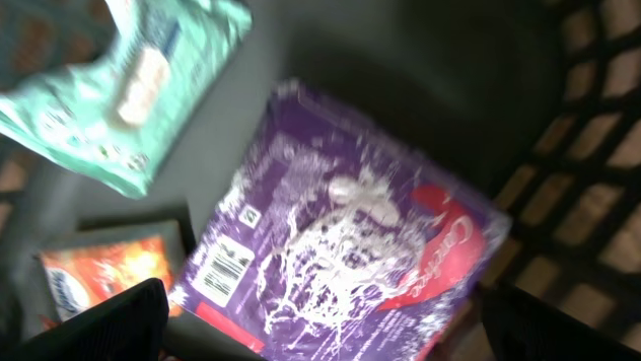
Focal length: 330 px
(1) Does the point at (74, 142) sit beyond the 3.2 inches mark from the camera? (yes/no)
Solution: yes
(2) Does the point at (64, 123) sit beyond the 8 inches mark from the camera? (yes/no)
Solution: no
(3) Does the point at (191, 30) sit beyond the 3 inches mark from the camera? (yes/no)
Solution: yes
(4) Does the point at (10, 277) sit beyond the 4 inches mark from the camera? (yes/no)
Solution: yes
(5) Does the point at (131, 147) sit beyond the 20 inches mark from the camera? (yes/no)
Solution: no
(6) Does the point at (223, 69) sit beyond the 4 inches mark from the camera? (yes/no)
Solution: yes
